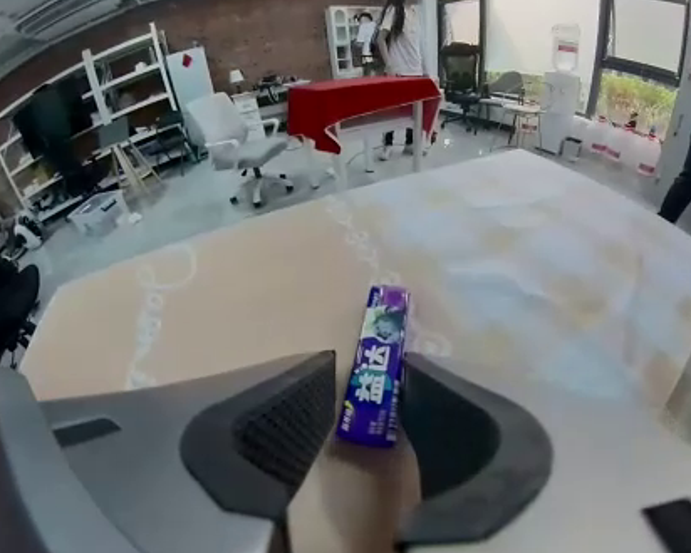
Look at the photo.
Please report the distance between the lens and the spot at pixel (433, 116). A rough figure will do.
116 centimetres

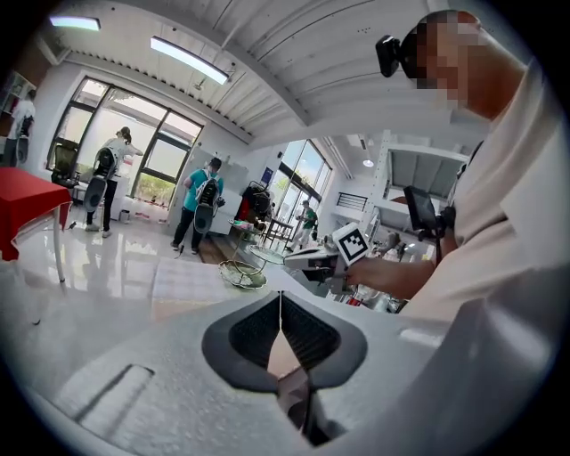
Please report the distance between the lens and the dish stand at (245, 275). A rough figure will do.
64 centimetres

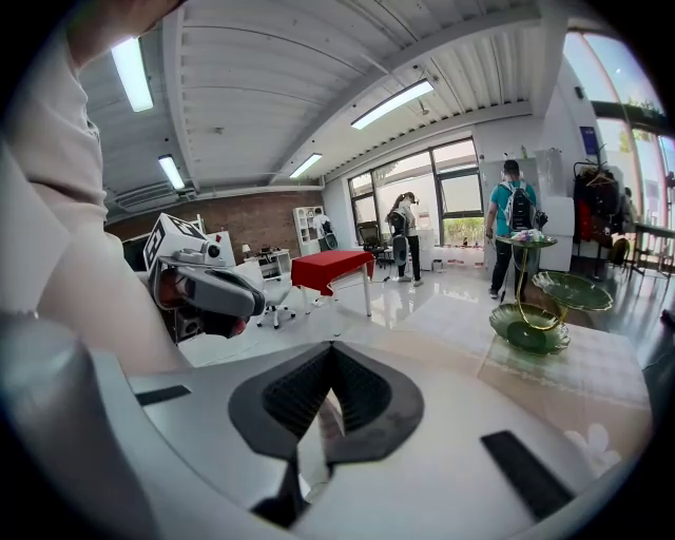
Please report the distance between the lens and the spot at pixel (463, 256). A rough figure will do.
246 centimetres

